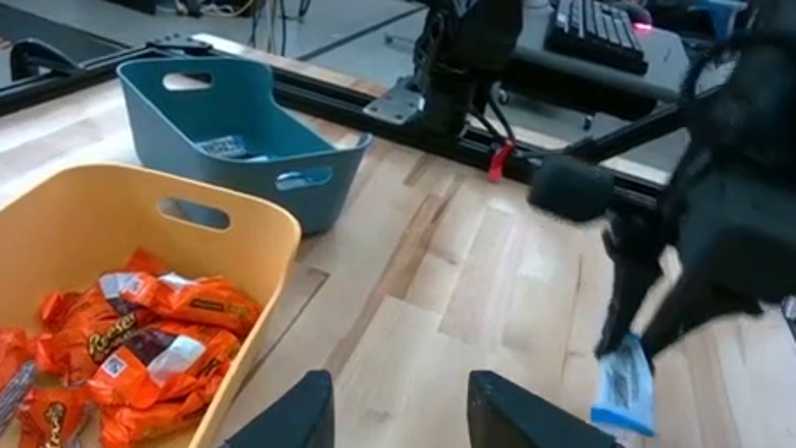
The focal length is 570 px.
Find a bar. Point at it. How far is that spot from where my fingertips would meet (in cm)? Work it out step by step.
Where the fingertips would meet: at (404, 394), depth ≈ 11.0 cm
Bar: at (623, 390), depth ≈ 31.5 cm
Forward = object depth − fingertip depth = 31.5 − 11.0 = 20.5 cm
Right of the fingertips ≈ 14.1 cm
Down from the fingertips ≈ 3.4 cm
Distance = √(forward² + right² + down²) = √(20.5² + 14.1² + 3.4²) = 25.1 cm
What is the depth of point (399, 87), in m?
0.717
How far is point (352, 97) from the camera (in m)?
0.695
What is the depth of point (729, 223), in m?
0.238
